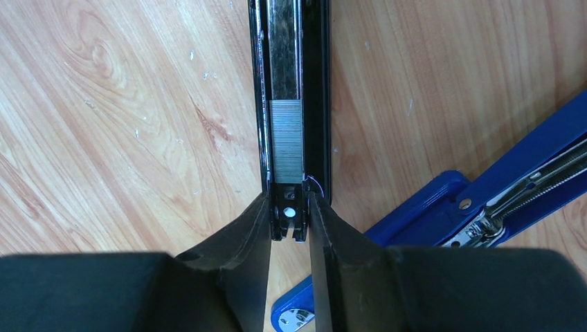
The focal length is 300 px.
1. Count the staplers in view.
Two staplers.
2. distance from camera to the stapler at 319,83? Use cm. Use a full sentence.
The stapler at 319,83 appears at a camera distance of 12.2 cm.
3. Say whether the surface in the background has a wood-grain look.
Yes, it does.
4. How far is it from the spot at pixel 374,131 over to the stapler at 319,83? Use cm. Use a full sentence.
The straight-line distance between the spot at pixel 374,131 and the stapler at 319,83 is 3.9 cm.
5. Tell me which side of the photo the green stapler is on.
The stapler on the right side is blue, not green.
6. whats closer to the camera the spot at pixel 39,108 or the spot at pixel 525,83
Use a full sentence.
Of the spot at pixel 39,108 and the spot at pixel 525,83, the one in front from the camera's view is the spot at pixel 525,83.
7. Depth to the staple strip at 285,142, please. Use cm. Use a full sentence.
The z-distance from the camera to the staple strip at 285,142 is 12.3 cm.
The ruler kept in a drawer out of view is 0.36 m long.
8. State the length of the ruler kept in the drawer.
0.36 m
